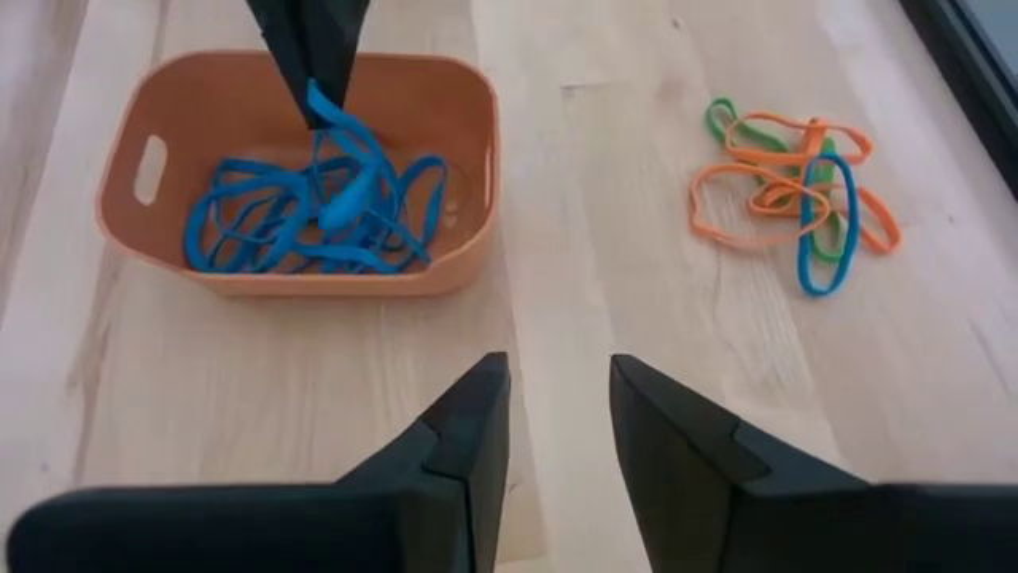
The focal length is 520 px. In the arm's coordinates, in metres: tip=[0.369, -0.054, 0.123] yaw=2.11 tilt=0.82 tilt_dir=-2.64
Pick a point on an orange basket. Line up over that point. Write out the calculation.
Orange basket: at (210, 102)
Going straight down, the gripper lands at: (523, 464)
Error right in the image ≈ -0.151 m
Error up in the image ≈ 0.155 m
Image right, in the arm's axes = (cos(yaw), sin(yaw)) = (cos(2.11), sin(2.11)) = (-0.513, 0.858)
Image up, in the arm's axes = (-sin(yaw), cos(yaw)) = (-0.858, -0.513)
Move = error right × image right + error up × image up = -0.151 × (-0.513, 0.858) + 0.155 × (-0.858, -0.513) = (-0.056, -0.209) m
New position = tip + move = (0.369, -0.054) + (-0.056, -0.209) = (0.313, -0.263) m
Length of the move = √((-0.056)² + (-0.209)²) = 0.216 m
Lined up before the move (within 0.02 m)? 0.216 ≥ 0.02, so no
